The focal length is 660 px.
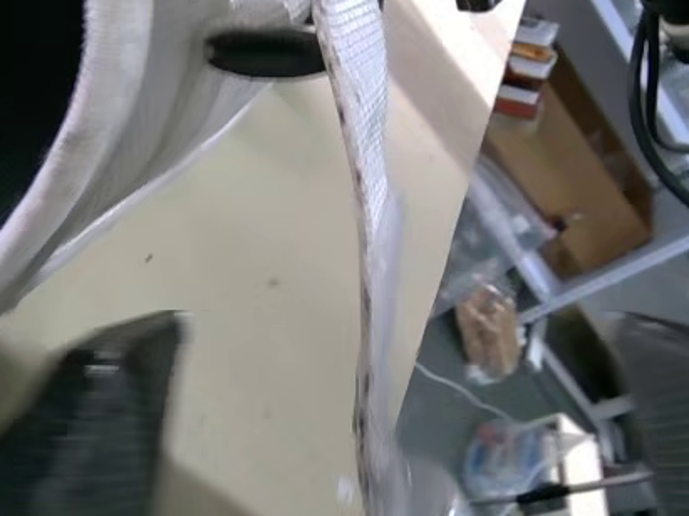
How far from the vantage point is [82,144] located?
0.063 metres

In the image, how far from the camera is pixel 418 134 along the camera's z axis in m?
0.252

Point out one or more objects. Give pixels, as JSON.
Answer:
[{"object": "loose strap", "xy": [359, 168]}]

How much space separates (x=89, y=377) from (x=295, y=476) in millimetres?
64

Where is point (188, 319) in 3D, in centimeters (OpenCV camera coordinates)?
(-2.7, 1.1, 11.5)

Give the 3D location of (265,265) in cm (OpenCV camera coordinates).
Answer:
(-1.7, 0.2, 14.5)

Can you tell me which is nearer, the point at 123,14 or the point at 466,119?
the point at 123,14

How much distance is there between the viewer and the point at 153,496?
0.263ft

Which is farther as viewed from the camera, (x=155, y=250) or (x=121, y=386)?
(x=155, y=250)

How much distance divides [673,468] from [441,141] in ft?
0.641

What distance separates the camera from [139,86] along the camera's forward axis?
0.065 meters

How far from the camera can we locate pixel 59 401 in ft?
0.217

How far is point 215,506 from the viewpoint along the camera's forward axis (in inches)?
4.19

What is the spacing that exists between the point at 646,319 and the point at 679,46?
0.212m

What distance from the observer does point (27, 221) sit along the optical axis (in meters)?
0.067

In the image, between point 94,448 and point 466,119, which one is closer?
point 94,448

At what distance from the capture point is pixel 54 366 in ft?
0.239
